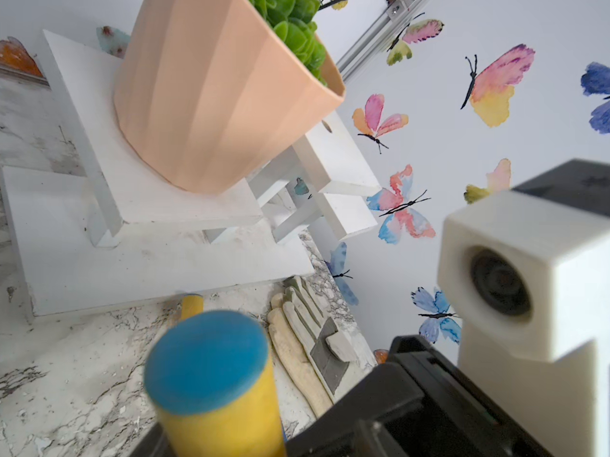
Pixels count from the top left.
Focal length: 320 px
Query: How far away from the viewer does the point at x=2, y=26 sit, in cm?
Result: 35.5
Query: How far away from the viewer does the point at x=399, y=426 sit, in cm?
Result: 11.0
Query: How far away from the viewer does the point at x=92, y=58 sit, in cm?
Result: 23.7
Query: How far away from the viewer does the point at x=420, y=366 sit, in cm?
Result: 12.4
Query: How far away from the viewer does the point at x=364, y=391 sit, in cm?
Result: 11.4
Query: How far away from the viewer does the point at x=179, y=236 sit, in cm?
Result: 42.0
